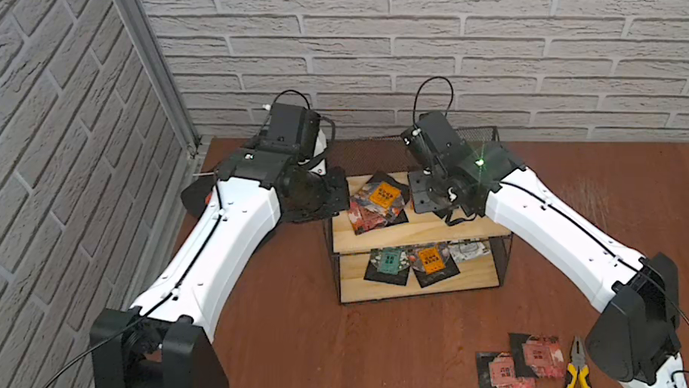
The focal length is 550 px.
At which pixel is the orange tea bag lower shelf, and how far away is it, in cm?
(431, 263), 100.3 cm
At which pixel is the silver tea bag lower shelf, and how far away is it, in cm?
(464, 249), 102.6 cm
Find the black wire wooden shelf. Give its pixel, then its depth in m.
(381, 248), 0.863 m
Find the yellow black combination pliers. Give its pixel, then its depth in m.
(574, 377), 0.881 m
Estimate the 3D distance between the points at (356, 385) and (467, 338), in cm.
20.2
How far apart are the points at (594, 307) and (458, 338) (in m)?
0.393
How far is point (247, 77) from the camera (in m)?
1.140
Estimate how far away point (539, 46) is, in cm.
108.4
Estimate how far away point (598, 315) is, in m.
0.579
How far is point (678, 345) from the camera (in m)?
0.608
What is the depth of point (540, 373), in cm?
89.4
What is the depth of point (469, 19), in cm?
103.9
